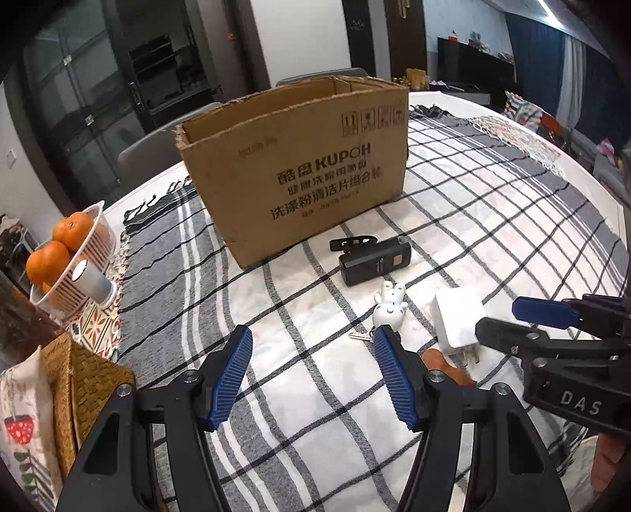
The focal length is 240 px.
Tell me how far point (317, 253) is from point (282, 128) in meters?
0.136

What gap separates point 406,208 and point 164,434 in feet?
1.221

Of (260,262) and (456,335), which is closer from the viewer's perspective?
(456,335)

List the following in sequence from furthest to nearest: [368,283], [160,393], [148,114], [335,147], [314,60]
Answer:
1. [314,60]
2. [148,114]
3. [368,283]
4. [335,147]
5. [160,393]

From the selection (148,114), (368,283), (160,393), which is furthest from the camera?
(148,114)

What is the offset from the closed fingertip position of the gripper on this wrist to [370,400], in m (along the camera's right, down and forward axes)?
(0.045, 0.068, 0.034)

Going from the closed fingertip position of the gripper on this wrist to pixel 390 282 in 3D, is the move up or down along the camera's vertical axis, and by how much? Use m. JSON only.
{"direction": "up", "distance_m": 0.022}

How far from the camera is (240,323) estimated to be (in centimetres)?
22.3

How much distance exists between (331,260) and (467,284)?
0.478ft

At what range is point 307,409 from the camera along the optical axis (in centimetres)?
16.7

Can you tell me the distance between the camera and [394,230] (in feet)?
0.875

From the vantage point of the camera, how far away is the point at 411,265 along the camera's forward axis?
234 mm

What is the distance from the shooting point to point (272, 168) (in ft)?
0.626

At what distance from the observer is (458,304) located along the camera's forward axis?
17.6 cm

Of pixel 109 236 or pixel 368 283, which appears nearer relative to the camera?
pixel 368 283

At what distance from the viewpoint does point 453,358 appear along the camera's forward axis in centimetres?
17.0

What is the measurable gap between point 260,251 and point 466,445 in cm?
26.8

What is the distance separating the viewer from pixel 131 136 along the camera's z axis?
102.7cm

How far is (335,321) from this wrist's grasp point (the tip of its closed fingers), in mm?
84

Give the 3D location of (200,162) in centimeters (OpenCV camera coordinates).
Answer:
(-8.5, -8.0, 15.7)

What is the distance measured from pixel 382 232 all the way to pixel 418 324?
11.6cm

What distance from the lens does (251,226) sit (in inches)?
8.79

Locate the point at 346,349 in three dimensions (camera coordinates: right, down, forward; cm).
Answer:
(2.8, 6.8, 19.4)

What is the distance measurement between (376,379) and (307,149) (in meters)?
0.200

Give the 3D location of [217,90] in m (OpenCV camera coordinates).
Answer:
(-0.617, -1.153, 1.177)

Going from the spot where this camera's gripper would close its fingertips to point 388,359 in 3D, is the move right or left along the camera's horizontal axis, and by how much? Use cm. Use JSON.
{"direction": "right", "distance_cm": 3.2}

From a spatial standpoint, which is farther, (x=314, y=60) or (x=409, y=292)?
(x=314, y=60)
